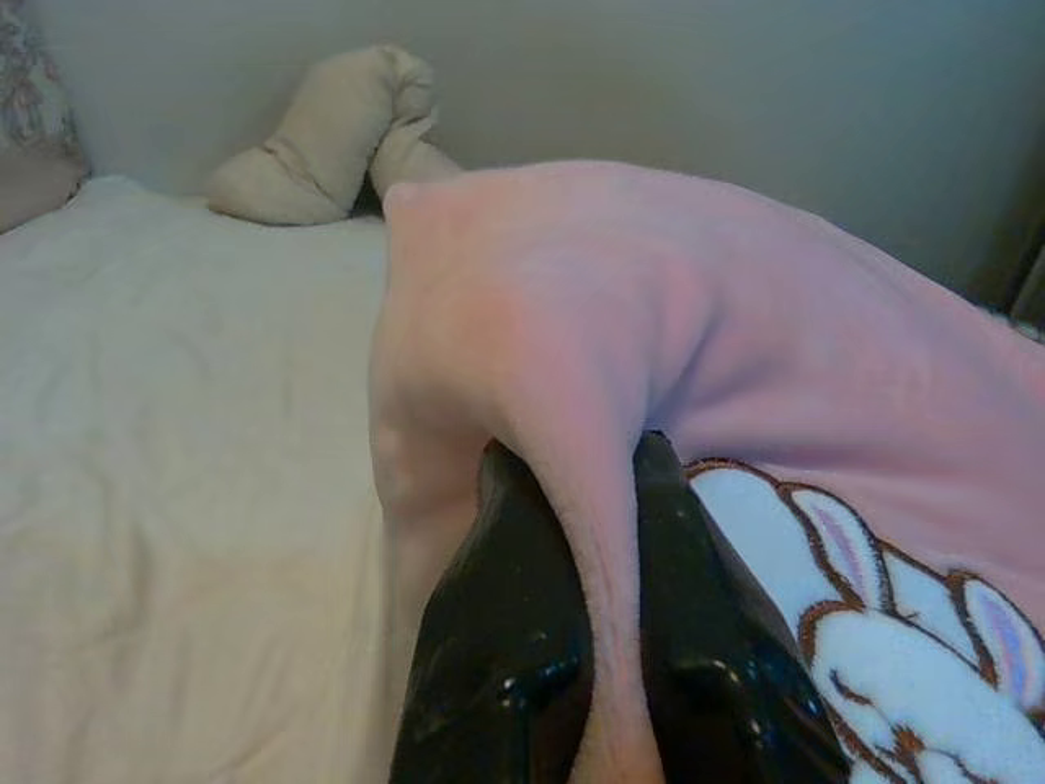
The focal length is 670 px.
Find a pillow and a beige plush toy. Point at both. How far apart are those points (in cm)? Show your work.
Pillow: at (41, 159), depth ≈ 107.5 cm
Beige plush toy: at (361, 113), depth ≈ 113.0 cm
Offset across the image ≈ 51.1 cm
Depth offset = 113.0 - 107.5 = 5.5 cm
Distance = √(offset across the image² + depth offset²) = √(51.1² + 5.5²) = 51.4 cm
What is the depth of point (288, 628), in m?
0.373
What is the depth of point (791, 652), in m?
0.058
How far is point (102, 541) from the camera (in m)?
0.408
